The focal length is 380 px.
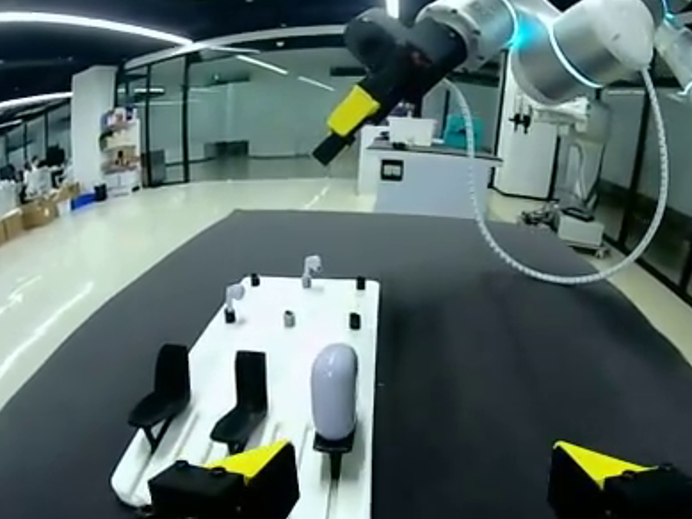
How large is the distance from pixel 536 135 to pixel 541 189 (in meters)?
0.684

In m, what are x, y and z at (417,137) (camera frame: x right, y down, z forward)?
(0.495, -0.927, 2.696)

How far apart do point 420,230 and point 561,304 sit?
31.2 centimetres

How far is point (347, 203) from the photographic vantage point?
145.49 inches

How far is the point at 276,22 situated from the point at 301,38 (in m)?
0.475

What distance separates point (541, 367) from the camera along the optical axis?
0.273 metres

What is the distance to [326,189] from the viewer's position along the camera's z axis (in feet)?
14.474

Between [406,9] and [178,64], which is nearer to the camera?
[406,9]

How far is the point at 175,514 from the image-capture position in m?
0.066

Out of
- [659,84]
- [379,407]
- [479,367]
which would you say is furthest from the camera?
[659,84]

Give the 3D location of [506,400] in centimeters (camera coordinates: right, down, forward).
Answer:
(11.3, 10.1, 23.7)

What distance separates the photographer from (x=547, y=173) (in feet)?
13.299

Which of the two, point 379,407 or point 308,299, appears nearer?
point 379,407

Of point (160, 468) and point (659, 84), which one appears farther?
point (659, 84)

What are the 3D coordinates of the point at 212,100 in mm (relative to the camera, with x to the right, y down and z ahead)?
(-2214, -2516, 5320)

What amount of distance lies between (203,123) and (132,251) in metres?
3.483

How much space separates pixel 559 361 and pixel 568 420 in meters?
0.078

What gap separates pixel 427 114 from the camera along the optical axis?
15.109 ft

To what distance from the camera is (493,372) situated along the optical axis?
271 mm

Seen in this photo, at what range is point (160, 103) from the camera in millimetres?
5419

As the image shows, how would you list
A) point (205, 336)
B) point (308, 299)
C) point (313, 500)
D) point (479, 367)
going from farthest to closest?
point (308, 299)
point (205, 336)
point (479, 367)
point (313, 500)

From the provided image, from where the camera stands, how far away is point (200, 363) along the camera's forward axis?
282 millimetres

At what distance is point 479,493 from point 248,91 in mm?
5951
